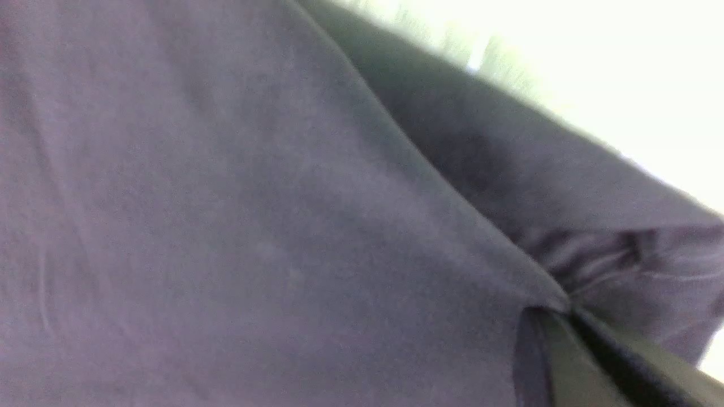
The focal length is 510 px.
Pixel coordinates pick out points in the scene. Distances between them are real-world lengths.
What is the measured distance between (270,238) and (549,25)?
89 millimetres

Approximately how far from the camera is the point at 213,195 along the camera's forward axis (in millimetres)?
139

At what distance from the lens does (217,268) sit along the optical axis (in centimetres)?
14.4

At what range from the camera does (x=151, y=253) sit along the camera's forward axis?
0.474ft

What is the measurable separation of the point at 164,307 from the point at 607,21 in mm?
139

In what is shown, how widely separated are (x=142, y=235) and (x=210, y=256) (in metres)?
0.020

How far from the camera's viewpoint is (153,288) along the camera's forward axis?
0.147 meters

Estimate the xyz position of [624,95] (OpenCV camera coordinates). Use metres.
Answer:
(0.062, -0.029, 0.126)

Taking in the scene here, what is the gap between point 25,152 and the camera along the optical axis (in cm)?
14.2

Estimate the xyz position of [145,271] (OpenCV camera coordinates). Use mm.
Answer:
(-64, 17, 146)

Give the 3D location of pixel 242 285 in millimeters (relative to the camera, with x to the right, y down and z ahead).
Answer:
(-36, 20, 144)

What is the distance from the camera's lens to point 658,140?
128 mm

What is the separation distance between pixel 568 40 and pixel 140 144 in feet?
0.367

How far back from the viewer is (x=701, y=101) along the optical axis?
0.410ft

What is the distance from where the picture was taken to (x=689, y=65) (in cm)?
12.3

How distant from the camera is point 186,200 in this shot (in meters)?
0.140

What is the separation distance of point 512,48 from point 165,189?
0.097m
